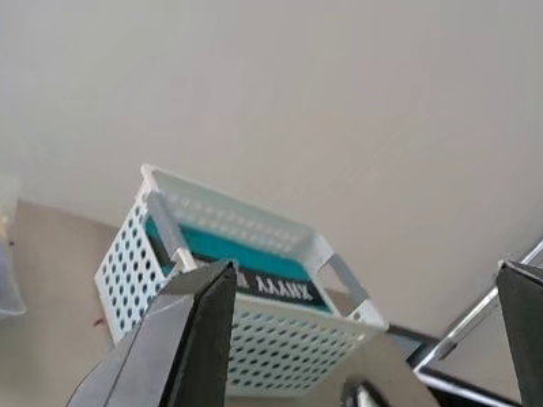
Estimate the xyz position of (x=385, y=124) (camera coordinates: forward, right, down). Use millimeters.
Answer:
(743, 158, -108)

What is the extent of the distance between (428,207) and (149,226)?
509mm

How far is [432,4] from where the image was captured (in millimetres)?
663

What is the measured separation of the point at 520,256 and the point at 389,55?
0.53 m

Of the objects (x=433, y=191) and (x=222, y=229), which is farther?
(x=433, y=191)

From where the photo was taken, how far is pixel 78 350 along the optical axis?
47.4 cm

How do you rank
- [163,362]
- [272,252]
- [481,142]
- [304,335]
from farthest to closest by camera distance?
[481,142] > [272,252] > [304,335] > [163,362]

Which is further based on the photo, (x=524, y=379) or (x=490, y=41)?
(x=490, y=41)

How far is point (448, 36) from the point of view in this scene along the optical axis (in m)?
0.70

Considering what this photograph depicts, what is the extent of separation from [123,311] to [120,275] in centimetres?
3.4

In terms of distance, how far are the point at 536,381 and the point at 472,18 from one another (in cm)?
70.3

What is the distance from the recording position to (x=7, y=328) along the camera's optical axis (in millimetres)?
451

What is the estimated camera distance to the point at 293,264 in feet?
2.11

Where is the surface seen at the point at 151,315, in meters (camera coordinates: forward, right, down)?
(0.077, -0.017, 0.016)

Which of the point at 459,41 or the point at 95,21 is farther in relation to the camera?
the point at 459,41

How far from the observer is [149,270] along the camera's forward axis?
1.559 ft

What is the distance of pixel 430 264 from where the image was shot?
92.6 centimetres

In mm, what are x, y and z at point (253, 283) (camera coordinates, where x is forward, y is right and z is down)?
(550, -17, 83)

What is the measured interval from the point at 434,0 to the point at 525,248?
1.780ft

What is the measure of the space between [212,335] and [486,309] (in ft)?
3.34

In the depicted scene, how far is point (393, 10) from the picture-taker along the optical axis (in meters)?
0.65

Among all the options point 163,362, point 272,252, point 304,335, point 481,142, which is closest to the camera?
point 163,362

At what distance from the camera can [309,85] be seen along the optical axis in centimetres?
66.8
